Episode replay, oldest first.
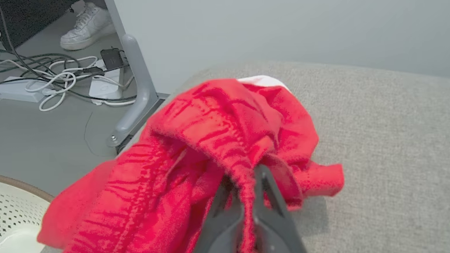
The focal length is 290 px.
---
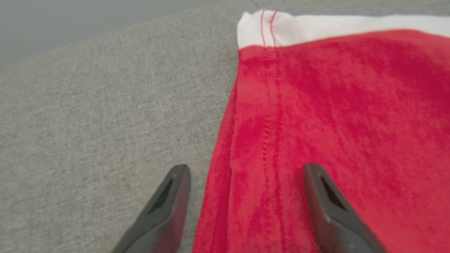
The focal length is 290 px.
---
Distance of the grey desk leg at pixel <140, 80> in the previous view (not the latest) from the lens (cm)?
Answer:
80.9 cm.
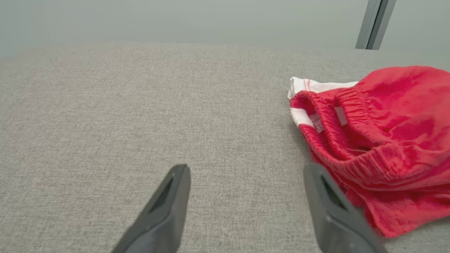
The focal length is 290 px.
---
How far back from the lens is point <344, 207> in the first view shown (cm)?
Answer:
17.3 cm from the camera.
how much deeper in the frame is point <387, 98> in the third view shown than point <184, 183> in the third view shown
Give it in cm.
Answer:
Depth difference is 11.5 cm.
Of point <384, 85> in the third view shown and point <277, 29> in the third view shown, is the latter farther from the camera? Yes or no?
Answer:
Yes.
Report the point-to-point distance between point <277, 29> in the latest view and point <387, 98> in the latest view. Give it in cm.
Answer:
Straight line: 51.3 cm.
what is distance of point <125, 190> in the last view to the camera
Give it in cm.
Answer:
It's 19.1 cm away.
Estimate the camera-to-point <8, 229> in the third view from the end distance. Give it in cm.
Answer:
Estimated at 64.2 cm.
